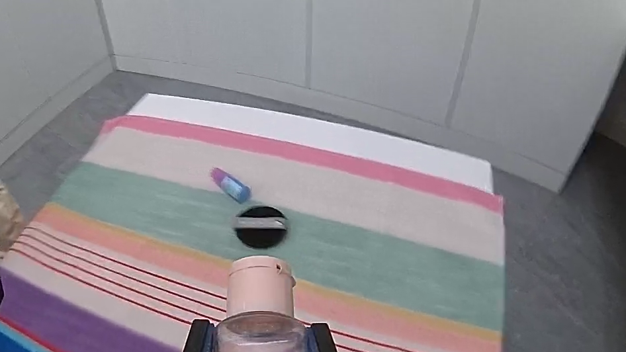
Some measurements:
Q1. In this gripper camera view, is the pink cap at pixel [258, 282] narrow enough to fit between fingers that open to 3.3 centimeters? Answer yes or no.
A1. yes

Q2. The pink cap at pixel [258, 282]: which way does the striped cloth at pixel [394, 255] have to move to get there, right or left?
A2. left

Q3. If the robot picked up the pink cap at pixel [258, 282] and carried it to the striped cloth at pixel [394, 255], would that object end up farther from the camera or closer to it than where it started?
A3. farther

